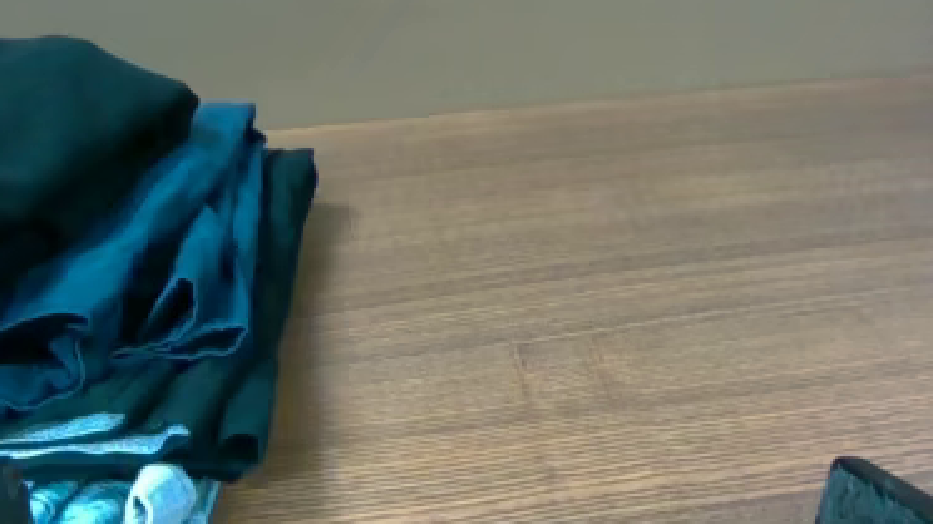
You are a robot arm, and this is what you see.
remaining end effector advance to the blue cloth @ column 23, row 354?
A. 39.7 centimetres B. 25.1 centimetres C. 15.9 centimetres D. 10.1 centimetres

C

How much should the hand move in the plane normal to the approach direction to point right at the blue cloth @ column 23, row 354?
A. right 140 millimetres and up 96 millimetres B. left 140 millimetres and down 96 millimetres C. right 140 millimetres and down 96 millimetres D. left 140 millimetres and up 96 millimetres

B

